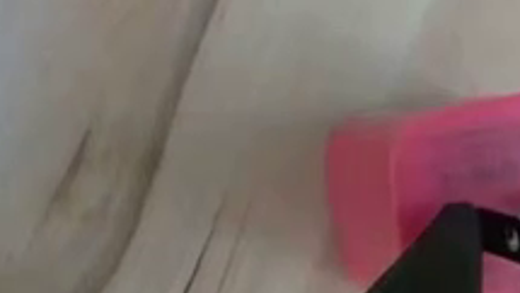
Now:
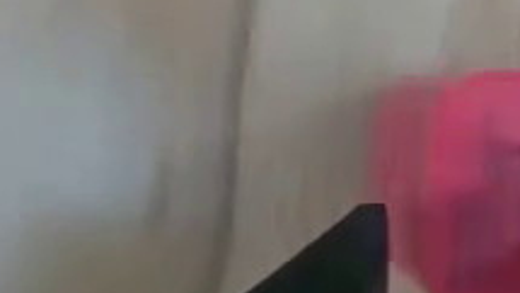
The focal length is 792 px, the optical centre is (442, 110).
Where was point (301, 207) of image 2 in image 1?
[215, 223]
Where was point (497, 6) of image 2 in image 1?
[451, 67]
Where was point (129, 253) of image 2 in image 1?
[18, 235]
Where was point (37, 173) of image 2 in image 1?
out of view
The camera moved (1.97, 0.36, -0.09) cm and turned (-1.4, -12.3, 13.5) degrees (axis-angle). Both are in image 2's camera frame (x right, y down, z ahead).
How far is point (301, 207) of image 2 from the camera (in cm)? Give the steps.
In image 1: (215, 223)
Lens distortion: small
Without the rotation = (215, 223) rotated by (1.4, 12.3, -13.5) degrees = (419, 228)
Disparity in x = 419 - 301 = 118 px
Pixels from centre = 419 - 442 = -23 px
Depth = (focal length * move right - pixels from centre * move ahead) / disparity = (792 * 1.97 - (-23) * (-0.09)) / 118 = (1560.24 - 2.07) / 118 = 1558.17 / 118 = 13.2 cm
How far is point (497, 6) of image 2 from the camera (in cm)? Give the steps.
In image 1: (451, 67)
Lens distortion: small
Without the rotation = (451, 67) rotated by (1.4, 12.3, -13.5) degrees = (610, 25)
Disparity in x = 610 - 497 = 113 px
Pixels from centre = 610 - 442 = 168 px
Depth = (focal length * move right - pixels from centre * move ahead) / disparity = (792 * 1.97 - 168 * (-0.09)) / 113 = (1560.24 - (-15.12)) / 113 = 1575.36 / 113 = 13.9 cm
